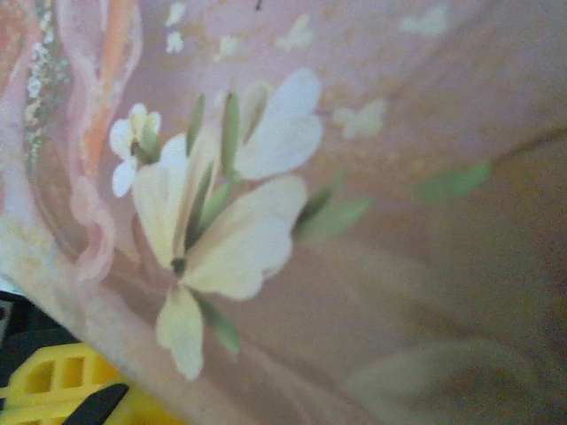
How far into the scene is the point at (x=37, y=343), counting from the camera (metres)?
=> 0.129
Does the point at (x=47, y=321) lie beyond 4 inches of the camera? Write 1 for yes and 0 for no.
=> 1
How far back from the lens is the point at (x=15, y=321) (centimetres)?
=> 15.6
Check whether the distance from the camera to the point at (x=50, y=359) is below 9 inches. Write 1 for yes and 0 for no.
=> 1
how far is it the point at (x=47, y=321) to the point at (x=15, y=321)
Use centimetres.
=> 1.2
